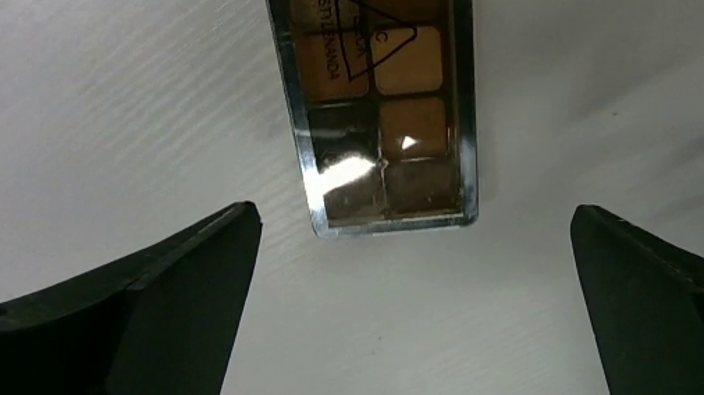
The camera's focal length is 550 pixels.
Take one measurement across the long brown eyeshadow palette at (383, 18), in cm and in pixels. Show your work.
True size ~ 5.1 cm
Endpoints: (273, 22), (471, 15)
Apparent size = sqrt((471 - 273)**2 + (22 - 15)**2) = 198 px
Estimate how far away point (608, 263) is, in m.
0.120
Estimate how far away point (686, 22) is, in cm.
15.1
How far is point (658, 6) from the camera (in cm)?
14.9
